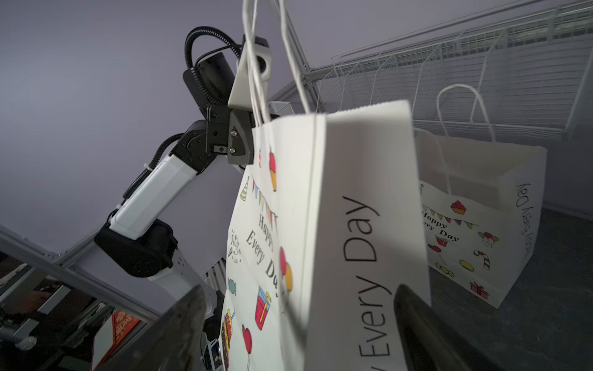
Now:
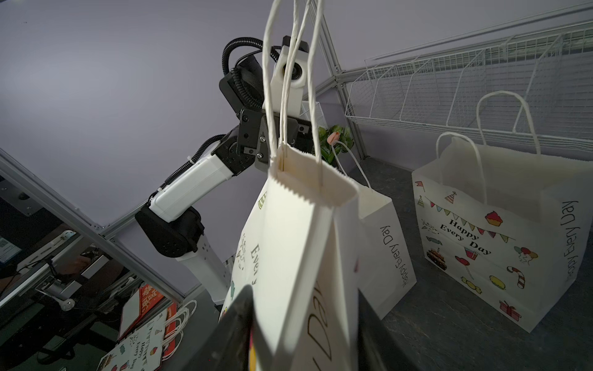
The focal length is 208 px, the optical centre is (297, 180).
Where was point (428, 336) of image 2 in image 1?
hidden
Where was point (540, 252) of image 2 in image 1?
[500, 236]
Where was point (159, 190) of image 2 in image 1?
[119, 207]
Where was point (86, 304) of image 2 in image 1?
[50, 340]
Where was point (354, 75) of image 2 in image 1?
[323, 72]
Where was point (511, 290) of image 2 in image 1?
[479, 271]
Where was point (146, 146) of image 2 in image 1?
[103, 161]
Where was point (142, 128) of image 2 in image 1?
[97, 141]
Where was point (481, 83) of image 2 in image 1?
[440, 76]
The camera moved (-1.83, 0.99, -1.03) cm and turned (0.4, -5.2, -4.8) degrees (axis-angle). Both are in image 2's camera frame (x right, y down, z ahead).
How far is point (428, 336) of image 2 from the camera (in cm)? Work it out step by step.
In image 1: hidden, so can't triangulate
Estimated depth ≈ 43.6 cm
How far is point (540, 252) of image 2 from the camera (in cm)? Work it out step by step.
In image 1: (500, 236)
Lens distortion: small
Corrected for the turn = (500, 236) rotated by (-0.4, 5.2, 4.8) degrees = (535, 263)
Disparity in y = 263 - 252 = 11 px
Pixels from centre = 263 - 180 = 83 px
Depth = (focal length × move down - pixels from centre × move ahead) / disparity = (208 × 0.99 - 83 × (-1.03)) / 11 = (205.92 - (-85.49)) / 11 = 291.41 / 11 = 26.5 cm
